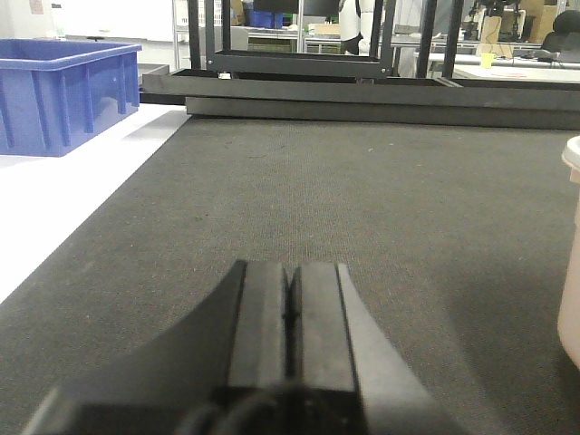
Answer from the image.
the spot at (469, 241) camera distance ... 481 millimetres
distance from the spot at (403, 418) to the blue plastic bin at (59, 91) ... 816 millimetres
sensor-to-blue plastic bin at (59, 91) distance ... 754 millimetres
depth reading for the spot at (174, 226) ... 500 millimetres
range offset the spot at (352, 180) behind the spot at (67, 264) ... 239 millimetres
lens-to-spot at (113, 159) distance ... 754 millimetres
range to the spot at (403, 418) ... 64 millimetres
